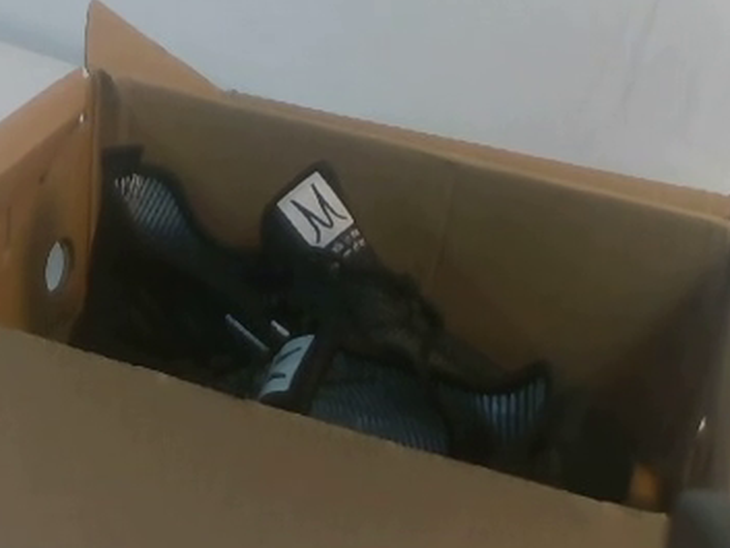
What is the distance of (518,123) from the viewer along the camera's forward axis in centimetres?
79.0

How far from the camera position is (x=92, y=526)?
1.426 ft

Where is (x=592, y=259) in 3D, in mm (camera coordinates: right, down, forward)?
(97, -6, 546)

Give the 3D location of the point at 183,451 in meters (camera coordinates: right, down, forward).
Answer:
(-0.059, 0.057, 0.396)

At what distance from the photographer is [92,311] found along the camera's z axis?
0.560m

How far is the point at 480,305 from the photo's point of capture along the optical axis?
22.69 inches

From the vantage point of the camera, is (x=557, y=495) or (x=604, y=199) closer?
(x=557, y=495)

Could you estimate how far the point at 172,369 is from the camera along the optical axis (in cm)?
53.8

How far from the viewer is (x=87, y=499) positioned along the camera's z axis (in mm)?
428

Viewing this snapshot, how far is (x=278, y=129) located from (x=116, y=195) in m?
0.083

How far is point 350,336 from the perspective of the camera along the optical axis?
17.94 inches

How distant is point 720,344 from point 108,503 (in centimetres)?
23.5

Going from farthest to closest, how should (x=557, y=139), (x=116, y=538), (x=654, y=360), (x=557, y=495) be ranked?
(x=557, y=139) > (x=654, y=360) > (x=116, y=538) > (x=557, y=495)

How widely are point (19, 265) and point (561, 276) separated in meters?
0.239

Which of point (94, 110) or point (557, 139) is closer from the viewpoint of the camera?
point (94, 110)

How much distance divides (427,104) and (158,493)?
452 millimetres

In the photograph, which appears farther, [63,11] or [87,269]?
[63,11]

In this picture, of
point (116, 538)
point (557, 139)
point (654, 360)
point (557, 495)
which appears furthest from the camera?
point (557, 139)

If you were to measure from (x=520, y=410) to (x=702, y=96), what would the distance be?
0.371m

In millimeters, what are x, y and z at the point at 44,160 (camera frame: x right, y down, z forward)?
(-142, -50, 545)

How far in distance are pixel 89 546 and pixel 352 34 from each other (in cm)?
45.6

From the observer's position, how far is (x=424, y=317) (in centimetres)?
49.9

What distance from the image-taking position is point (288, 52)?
0.839 metres
